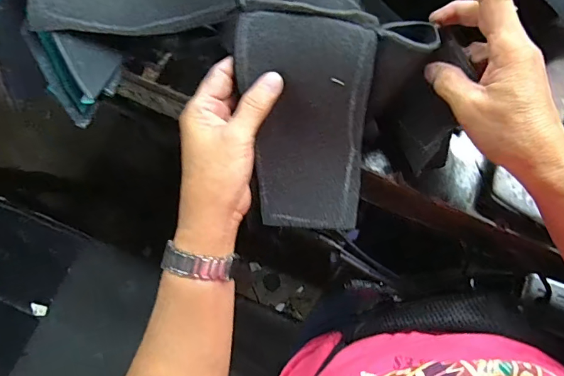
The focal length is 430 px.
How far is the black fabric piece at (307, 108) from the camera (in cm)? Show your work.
Endpoints: (307, 15), (307, 229)
Real span ~ 17.2 cm
Apparent span = 229 - 15 = 214 px
Depth = focal length * real span / apparent span = 430 * 17.2 / 214 = 34.6 cm
